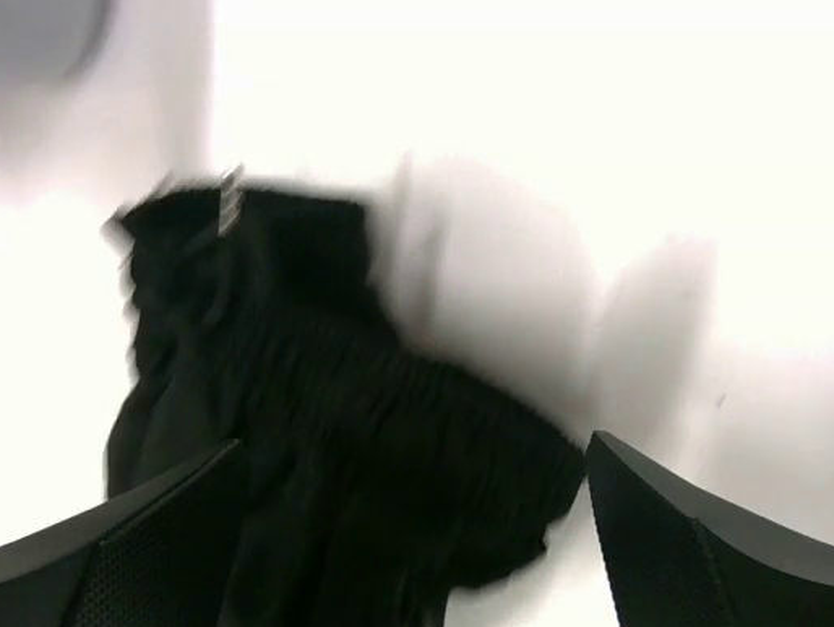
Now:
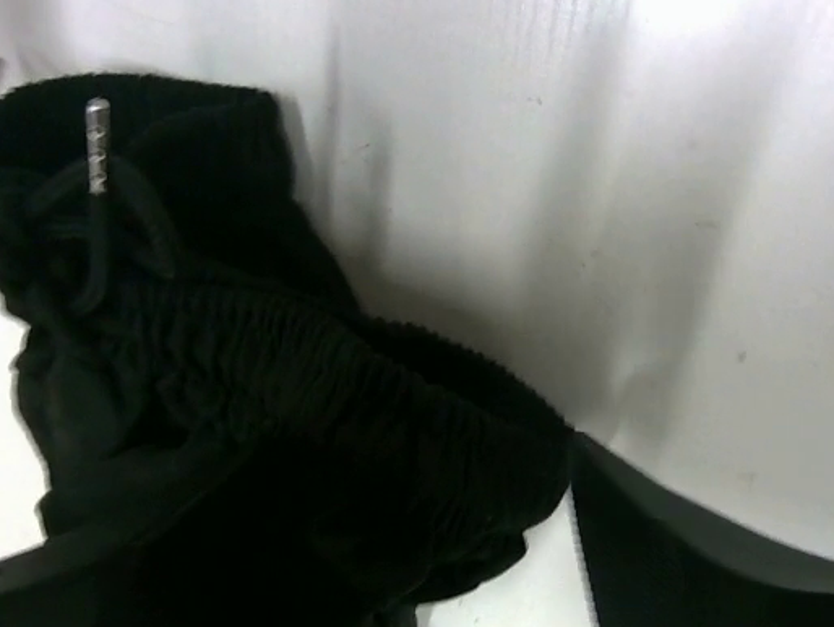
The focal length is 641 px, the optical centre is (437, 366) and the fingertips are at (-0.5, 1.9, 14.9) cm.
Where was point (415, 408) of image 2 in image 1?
[443, 404]
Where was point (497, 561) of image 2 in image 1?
[522, 556]
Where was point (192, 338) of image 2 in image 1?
[278, 358]
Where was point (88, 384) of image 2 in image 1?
[193, 403]
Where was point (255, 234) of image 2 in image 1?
[338, 298]
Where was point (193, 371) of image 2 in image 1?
[273, 388]
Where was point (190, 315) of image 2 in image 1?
[282, 337]
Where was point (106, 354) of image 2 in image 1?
[215, 372]
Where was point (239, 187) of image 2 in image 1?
[330, 265]
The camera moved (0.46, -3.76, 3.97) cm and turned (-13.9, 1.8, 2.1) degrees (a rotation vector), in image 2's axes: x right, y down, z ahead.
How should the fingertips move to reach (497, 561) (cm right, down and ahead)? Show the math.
Same point in image 1: (522, 556)
Lens distortion: small
Corrected for the turn = (522, 556) rotated by (13.9, -1.8, -2.1) degrees = (502, 392)
Shift in y = 392 - 561 = -169 px
Pixels from centre = 392 - 366 = 26 px
Depth = (focal length × move down - pixels from centre × move ahead) / shift = (641 × (-3.76) - 26 × 3.97) / (-169) = (-2410.16 - 103.22) / (-169) = -2513.38 / (-169) = 14.9 cm
Right of the camera = (x - centre x) × depth / focal length = (497 - 437) × 14.9 / 641 = 1.4 cm
Down from the camera = (y - centre y) × depth / focal length = (561 - 366) × 14.9 / 641 = 4.5 cm
From the fingertips = (right, down, depth) - fingertips = (1.4, 4.5, 14.9) - (-0.5, 1.9, 14.9) = (1.9, 2.6, 0.0) cm
Between the fingers? maybe
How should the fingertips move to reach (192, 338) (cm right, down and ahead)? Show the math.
Same point in image 1: (278, 358)
Lens distortion: small
Corrected for the turn = (278, 358) rotated by (13.9, -1.8, -2.1) degrees = (248, 205)
Shift in y = 205 - 338 = -133 px
Pixels from centre = 205 - 366 = -161 px
Depth = (focal length × move down - pixels from centre × move ahead) / shift = (641 × (-3.76) - (-161) × 3.97) / (-133) = (-2410.16 - (-639.17)) / (-133) = -1770.99 / (-133) = 13.3 cm
Right of the camera = (x - centre x) × depth / focal length = (192 - 437) × 13.3 / 641 = -5.1 cm
Down from the camera = (y - centre y) × depth / focal length = (338 - 366) × 13.3 / 641 = -0.6 cm
From the fingertips = (right, down, depth) - fingertips = (-5.1, -0.6, 13.3) - (-0.5, 1.9, 14.9) = (-4.6, -2.5, -1.6) cm
Between the fingers? no
